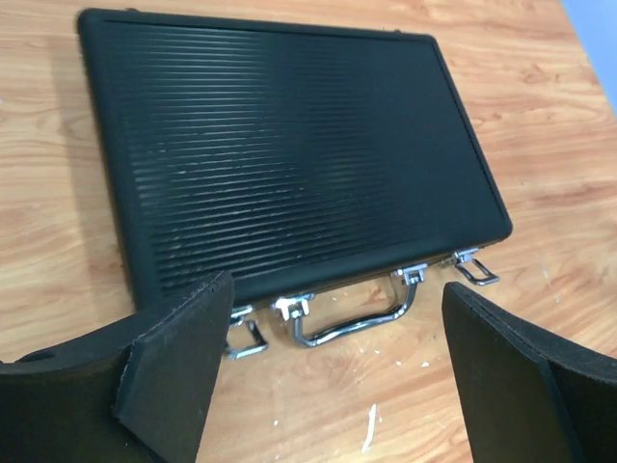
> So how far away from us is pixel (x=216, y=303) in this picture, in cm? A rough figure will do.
About 13 cm
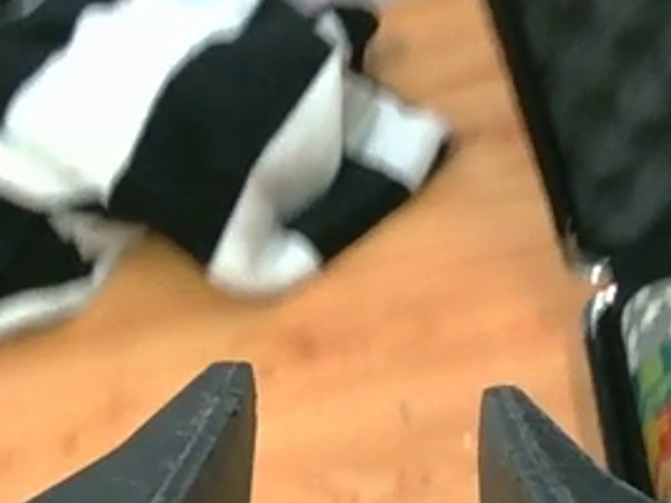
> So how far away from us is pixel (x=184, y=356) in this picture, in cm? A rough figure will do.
About 50 cm
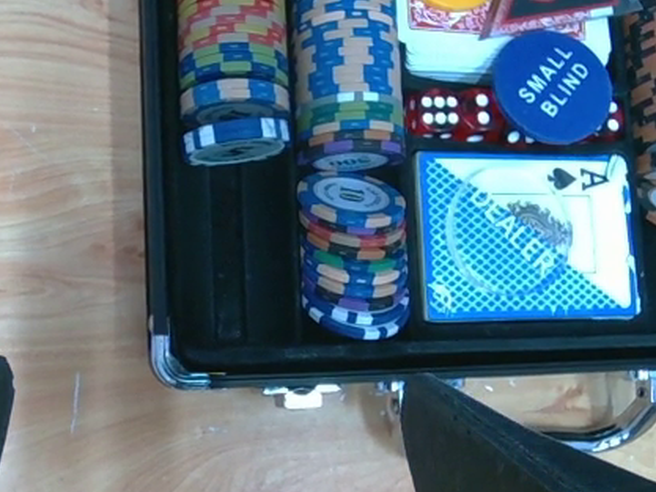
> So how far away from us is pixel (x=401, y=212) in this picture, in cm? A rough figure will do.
About 25 cm
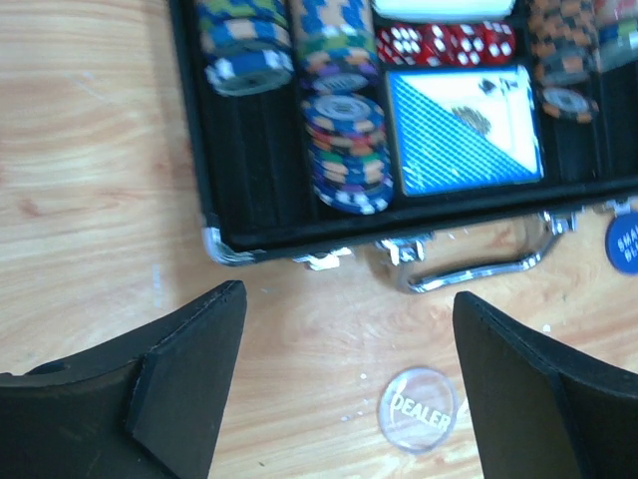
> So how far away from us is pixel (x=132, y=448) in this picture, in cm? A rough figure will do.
About 8 cm
